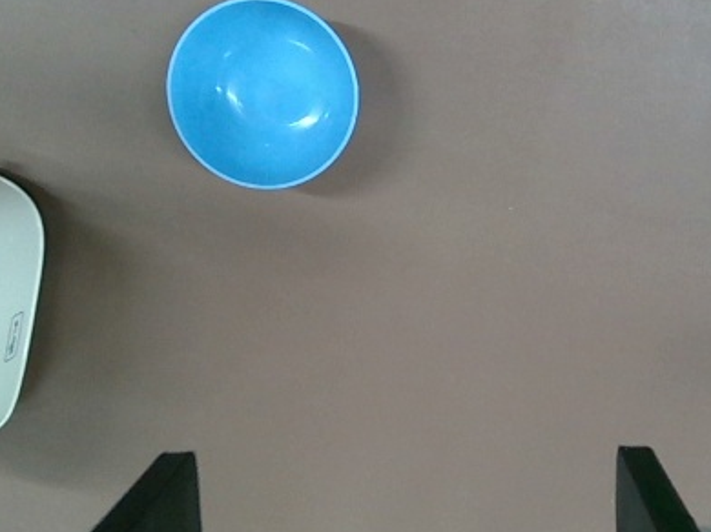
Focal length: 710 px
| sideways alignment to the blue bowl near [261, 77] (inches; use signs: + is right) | -5.5 |
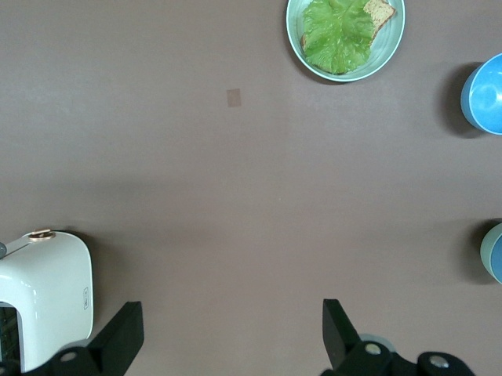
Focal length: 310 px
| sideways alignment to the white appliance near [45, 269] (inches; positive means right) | -12.1 |
